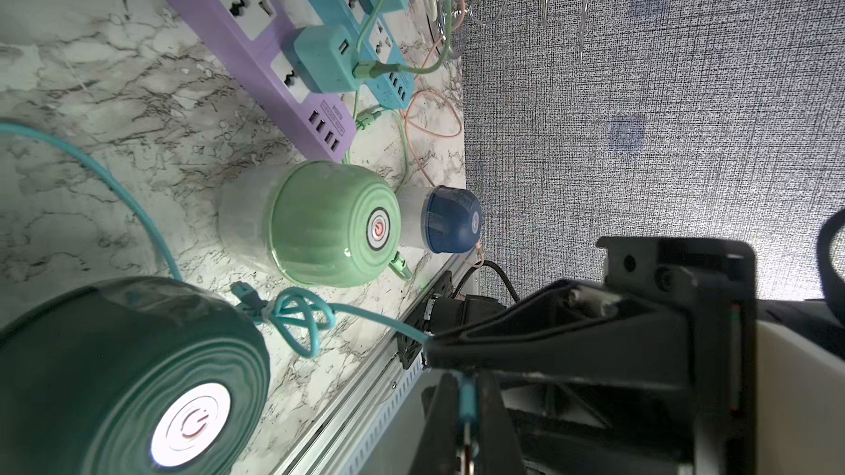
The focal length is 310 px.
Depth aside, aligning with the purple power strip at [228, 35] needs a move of 14.6 cm to the left and 9.1 cm up.
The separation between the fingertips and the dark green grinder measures 10.8 cm.
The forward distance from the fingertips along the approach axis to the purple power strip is 16.3 cm.
